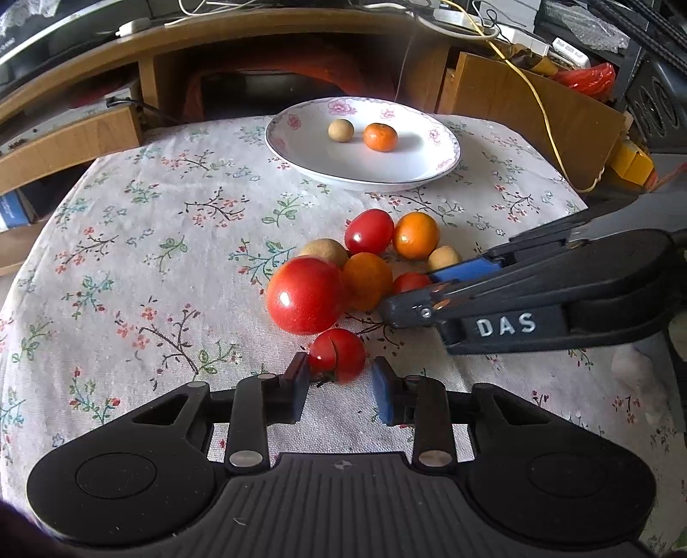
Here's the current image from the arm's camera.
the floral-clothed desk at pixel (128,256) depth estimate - 20 centimetres.
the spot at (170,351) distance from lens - 16 centimetres.
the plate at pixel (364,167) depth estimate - 28 centimetres.
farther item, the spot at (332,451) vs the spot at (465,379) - The spot at (465,379).
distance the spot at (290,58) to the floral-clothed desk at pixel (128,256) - 36 centimetres.
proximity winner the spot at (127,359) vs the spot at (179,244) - The spot at (127,359).
